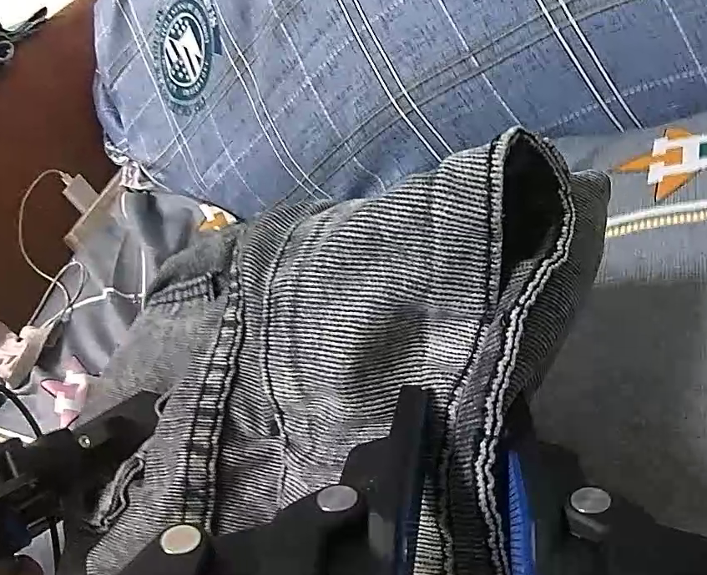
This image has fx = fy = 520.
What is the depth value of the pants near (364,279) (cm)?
15.9 centimeters.
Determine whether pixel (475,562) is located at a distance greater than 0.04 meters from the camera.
Yes.
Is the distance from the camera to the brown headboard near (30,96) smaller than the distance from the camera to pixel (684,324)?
No.
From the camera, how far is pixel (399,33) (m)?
0.400 meters.
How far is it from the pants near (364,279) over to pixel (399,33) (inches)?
12.7 inches.
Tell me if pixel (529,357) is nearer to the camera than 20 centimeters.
Yes.
